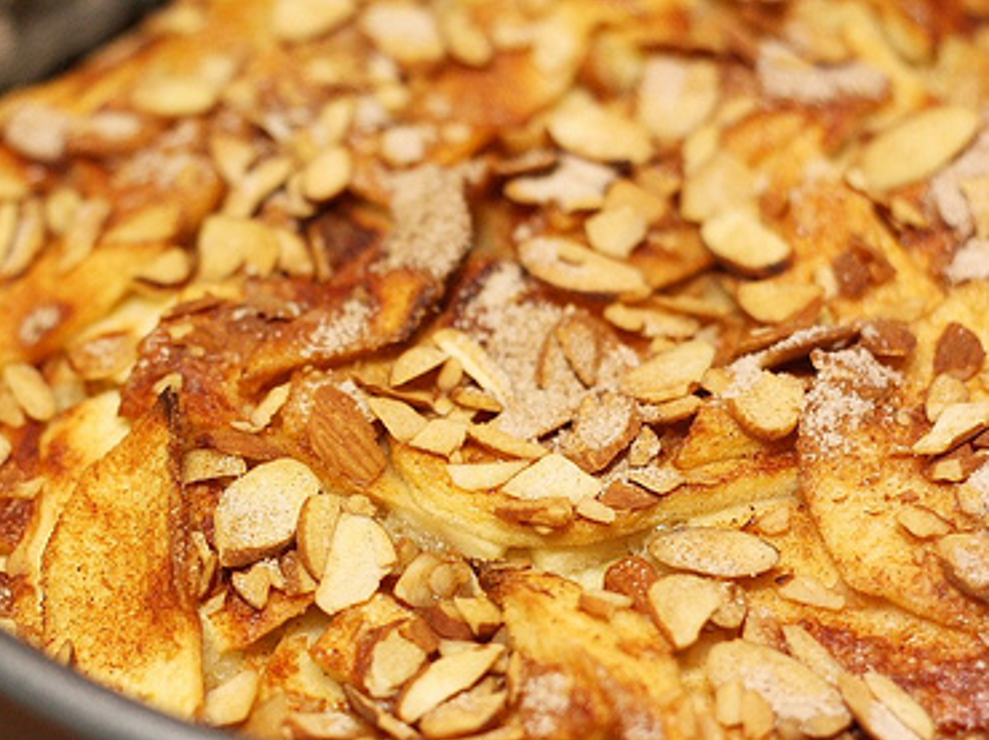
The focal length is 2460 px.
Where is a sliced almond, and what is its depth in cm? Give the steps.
Location: (779, 685)
Endpoints: (712, 650), (848, 722)
Size in pixels = sqrt((848 - 712)^2 + (722 - 650)^2) = 154 px
True size ≈ 2.1 cm
Depth = focal length * true size / size in pixels = 2460 * 2.1 / 154 = 33.5 cm
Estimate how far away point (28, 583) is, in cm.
36.0
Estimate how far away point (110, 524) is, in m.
0.356
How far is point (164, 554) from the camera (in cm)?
35.0
